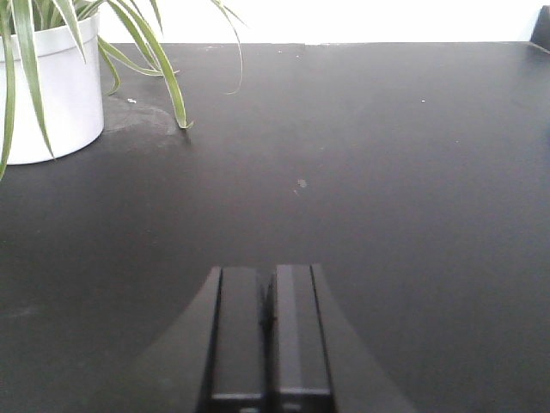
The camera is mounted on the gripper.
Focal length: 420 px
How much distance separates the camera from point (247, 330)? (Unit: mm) 92 millimeters, roughly.
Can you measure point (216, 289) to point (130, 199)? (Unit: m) About 0.305 meters apart.
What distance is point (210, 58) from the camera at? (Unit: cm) Looks like 72.8 centimeters.
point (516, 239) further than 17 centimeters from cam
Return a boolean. True
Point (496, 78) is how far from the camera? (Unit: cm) I'd estimate 66.4 centimeters.
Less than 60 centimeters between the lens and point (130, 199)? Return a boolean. True
